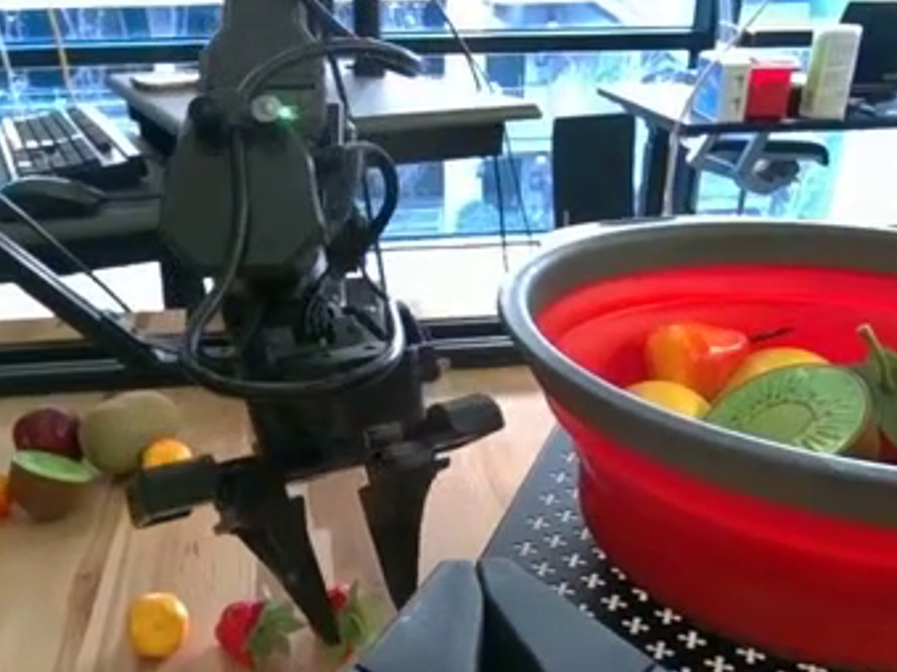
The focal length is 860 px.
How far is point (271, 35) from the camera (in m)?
0.380
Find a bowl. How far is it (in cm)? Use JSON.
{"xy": [869, 564], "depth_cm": 18.4}
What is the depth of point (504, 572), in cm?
9.9
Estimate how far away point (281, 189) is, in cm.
35.0
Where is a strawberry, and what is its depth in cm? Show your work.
Location: (257, 623)
Opposite edges: (215, 633), (289, 633)
Size in pixels = 289 - 215 = 74 px
Actual size ~ 3.8 cm
Depth = focal length * actual size / size in pixels = 860 * 3.8 / 74 = 44.2 cm
